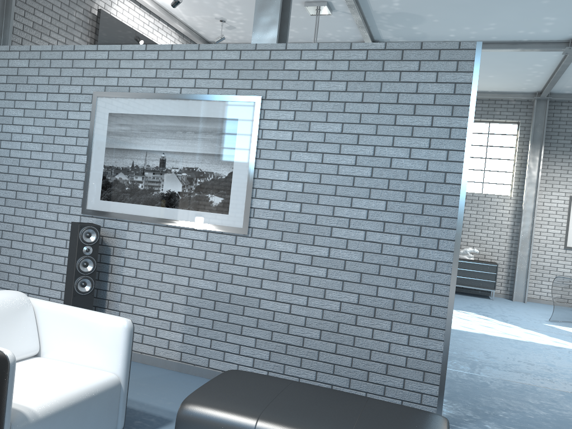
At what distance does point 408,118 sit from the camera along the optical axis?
3271 millimetres

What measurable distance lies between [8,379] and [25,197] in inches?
109

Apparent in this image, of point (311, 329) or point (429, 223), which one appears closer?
point (429, 223)

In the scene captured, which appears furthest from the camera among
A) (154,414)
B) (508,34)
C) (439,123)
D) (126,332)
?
(508,34)

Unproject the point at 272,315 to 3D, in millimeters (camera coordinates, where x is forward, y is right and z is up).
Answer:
(3544, -94, -725)

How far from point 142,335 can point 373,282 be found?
6.15 feet

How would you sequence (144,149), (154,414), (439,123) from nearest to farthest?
(154,414), (439,123), (144,149)

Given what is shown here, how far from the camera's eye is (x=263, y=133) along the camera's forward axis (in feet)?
11.8

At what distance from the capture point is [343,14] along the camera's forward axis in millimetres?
6676

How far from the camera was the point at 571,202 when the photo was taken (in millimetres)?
9396

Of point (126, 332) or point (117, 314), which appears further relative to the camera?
point (117, 314)

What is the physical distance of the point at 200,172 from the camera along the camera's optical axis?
3736 mm

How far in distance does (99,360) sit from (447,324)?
2092 mm

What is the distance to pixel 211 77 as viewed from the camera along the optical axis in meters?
3.74

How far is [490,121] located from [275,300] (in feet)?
26.7

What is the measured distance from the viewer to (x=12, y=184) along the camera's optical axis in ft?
14.2

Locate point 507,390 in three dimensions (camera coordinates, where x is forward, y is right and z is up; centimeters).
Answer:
(413, 185, -147)

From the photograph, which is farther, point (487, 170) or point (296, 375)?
point (487, 170)

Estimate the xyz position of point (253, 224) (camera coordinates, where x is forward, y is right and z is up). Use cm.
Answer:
(360, -23, -8)

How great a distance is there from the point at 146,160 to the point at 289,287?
59.4 inches

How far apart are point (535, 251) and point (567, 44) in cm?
425

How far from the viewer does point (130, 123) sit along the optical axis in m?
3.94

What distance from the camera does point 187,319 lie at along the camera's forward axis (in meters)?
3.76
